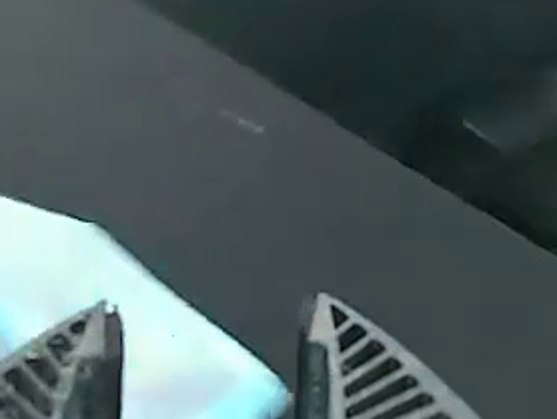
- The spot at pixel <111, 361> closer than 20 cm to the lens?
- yes
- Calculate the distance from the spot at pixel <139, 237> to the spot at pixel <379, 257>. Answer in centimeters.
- roughly 12.2 cm
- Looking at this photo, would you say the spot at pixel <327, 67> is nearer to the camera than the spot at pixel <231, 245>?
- no
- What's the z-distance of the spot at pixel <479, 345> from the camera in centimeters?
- roughly 43.6 cm
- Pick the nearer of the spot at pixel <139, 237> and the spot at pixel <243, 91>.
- the spot at pixel <139, 237>
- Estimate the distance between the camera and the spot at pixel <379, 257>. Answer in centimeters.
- roughly 46.0 cm
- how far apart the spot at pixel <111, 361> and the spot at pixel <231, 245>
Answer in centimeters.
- roughly 31.0 cm
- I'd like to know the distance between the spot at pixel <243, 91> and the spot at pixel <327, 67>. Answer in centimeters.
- roughly 27.2 cm
